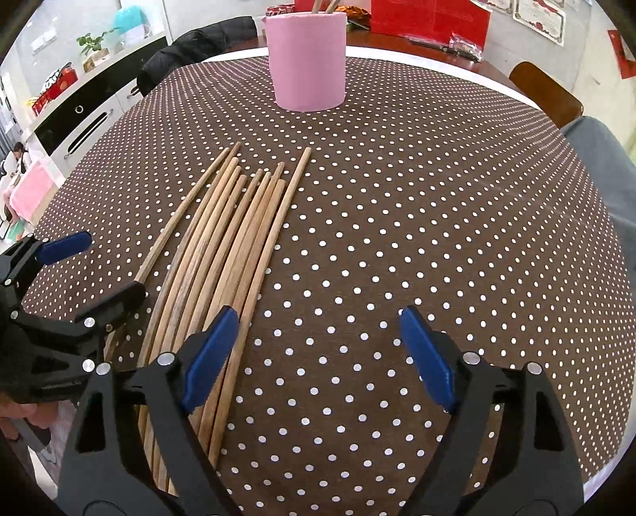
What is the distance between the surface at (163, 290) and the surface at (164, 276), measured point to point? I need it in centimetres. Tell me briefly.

Around 1.4 cm, point to point.

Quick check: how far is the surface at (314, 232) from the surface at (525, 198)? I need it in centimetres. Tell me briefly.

About 19.5 cm.

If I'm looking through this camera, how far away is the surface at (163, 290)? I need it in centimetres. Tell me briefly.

About 12.9 cm.

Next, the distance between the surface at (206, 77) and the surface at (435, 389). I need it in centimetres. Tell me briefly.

~52.5 cm

